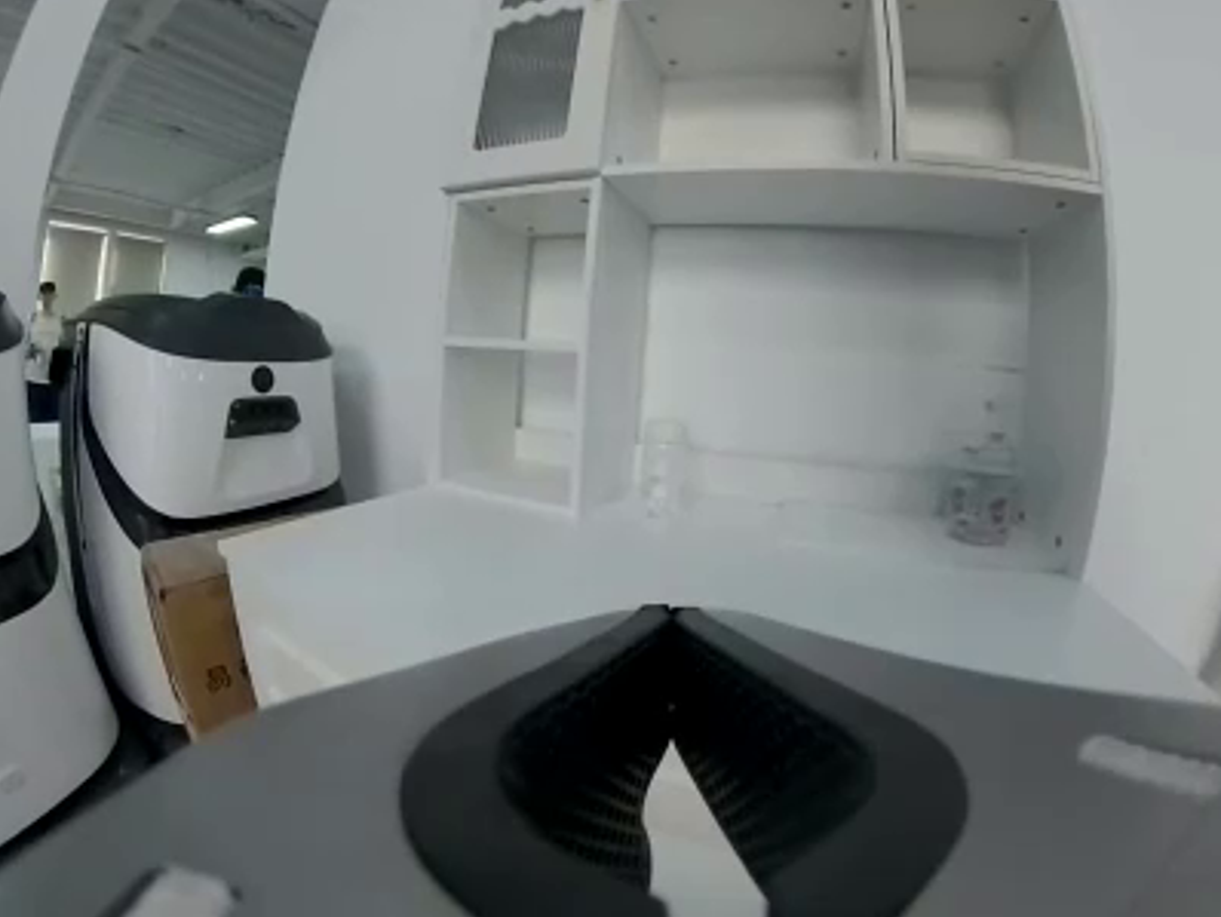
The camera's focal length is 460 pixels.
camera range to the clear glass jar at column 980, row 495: 55 cm
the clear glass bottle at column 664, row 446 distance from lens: 67 cm
